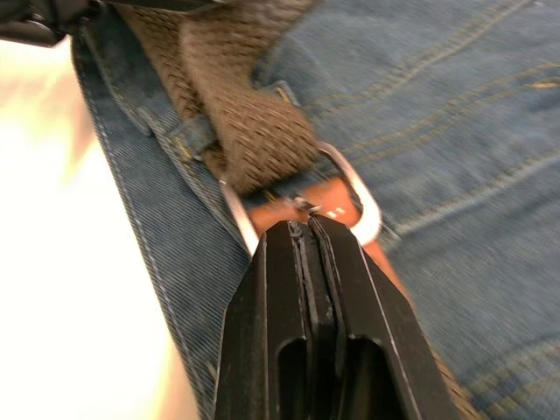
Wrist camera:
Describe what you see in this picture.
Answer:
A black gripper is close to the metal buckle of a brown woven belt threaded through the loops of a pair of blue denim jeans, with a bright pale surface at the left.
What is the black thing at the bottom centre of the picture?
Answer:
Your gripper's fingers
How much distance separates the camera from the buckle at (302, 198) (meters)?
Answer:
0.109
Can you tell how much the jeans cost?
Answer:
No, I can't tell what the jeans cost from this picture.
